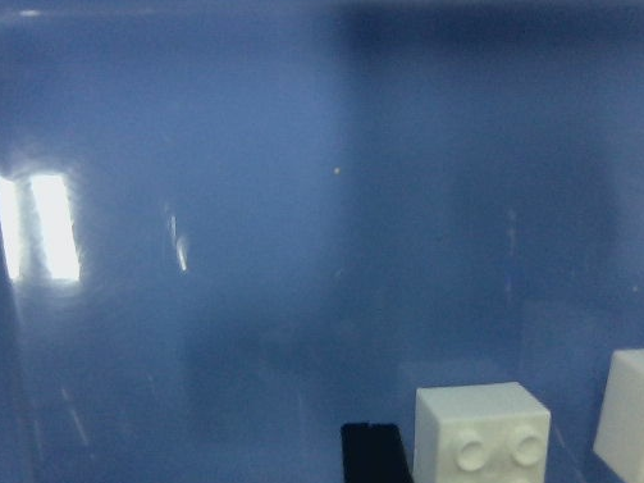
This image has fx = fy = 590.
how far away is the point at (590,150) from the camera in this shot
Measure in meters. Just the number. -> 0.170
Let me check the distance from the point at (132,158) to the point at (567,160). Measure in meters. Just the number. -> 0.119
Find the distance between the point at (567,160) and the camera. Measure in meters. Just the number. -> 0.169
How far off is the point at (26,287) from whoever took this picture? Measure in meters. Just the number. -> 0.153
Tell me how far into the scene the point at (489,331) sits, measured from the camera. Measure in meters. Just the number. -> 0.176
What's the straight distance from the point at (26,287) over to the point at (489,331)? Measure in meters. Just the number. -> 0.129
